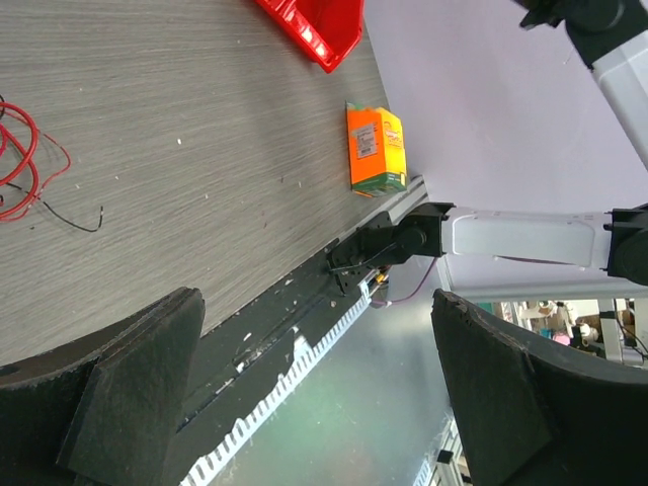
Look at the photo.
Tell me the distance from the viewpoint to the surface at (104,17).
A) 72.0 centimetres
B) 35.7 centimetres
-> B)
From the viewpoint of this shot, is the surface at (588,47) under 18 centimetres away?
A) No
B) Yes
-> A)
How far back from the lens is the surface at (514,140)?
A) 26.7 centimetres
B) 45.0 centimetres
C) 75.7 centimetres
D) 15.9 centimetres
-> C)
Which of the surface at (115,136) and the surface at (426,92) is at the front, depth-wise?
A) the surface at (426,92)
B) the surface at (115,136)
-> B)
